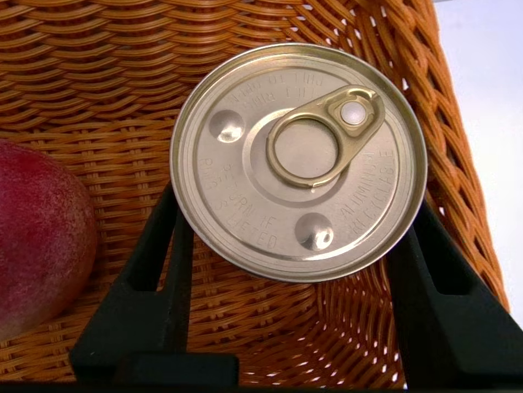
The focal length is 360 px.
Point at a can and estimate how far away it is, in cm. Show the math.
Location: (298, 153)
Edge pixels: (170, 162), (426, 162)
Apparent span = 426 - 170 = 256 px
Real span: about 6.9 cm
Distance = focal length * real span / apparent span = 360 * 6.9 / 256 = 9.7 cm
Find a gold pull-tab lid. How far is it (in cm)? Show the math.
Location: (350, 109)
Edge pixels: (279, 176), (367, 88)
Apparent span = sqrt((367 - 279)^2 + (176 - 88)^2) = 124 px
Real span: about 3.3 cm
Distance = focal length * real span / apparent span = 360 * 3.3 / 124 = 9.6 cm
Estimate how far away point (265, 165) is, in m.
0.093
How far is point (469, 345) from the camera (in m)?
0.071
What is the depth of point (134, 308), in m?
0.078
